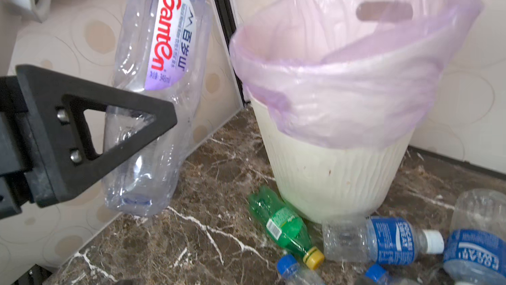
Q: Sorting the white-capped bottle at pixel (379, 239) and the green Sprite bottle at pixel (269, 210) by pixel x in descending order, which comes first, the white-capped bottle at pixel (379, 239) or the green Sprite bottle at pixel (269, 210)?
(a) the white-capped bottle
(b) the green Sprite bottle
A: a
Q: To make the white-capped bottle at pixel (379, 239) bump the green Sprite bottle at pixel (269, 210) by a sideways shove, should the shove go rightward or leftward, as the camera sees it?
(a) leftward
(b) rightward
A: a
